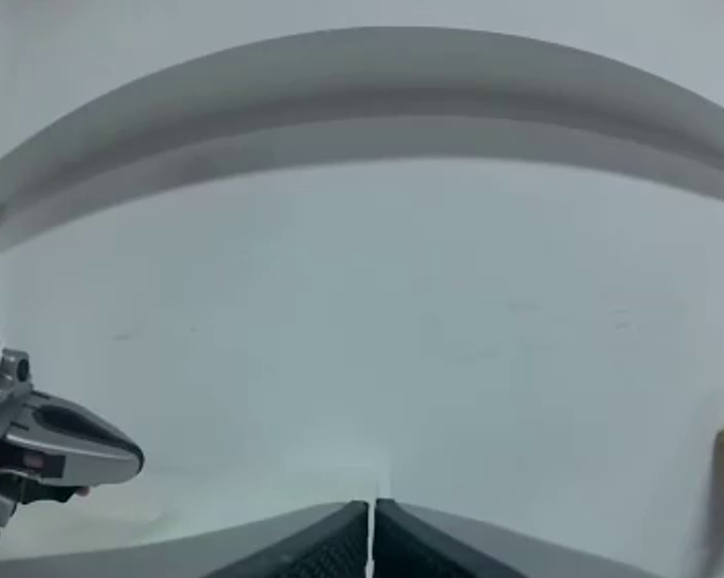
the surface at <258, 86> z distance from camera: 55 centimeters
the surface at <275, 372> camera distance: 54 centimeters
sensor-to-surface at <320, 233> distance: 57 centimeters
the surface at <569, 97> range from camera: 55 centimeters
